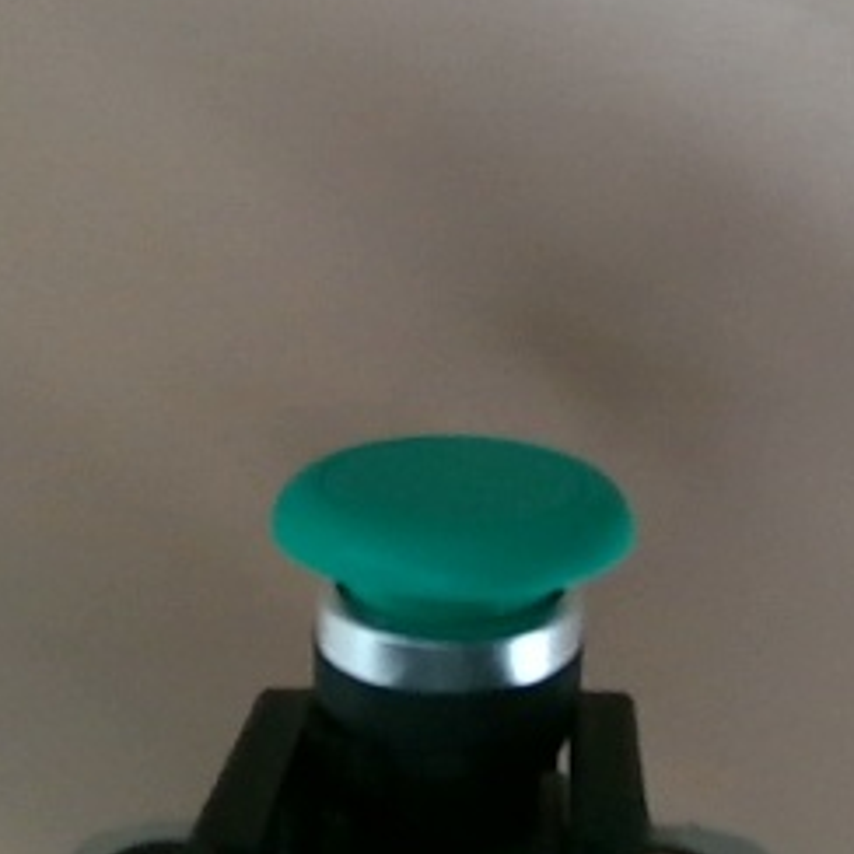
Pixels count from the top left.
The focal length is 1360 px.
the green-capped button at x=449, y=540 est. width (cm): 4
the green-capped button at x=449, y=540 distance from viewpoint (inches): 6
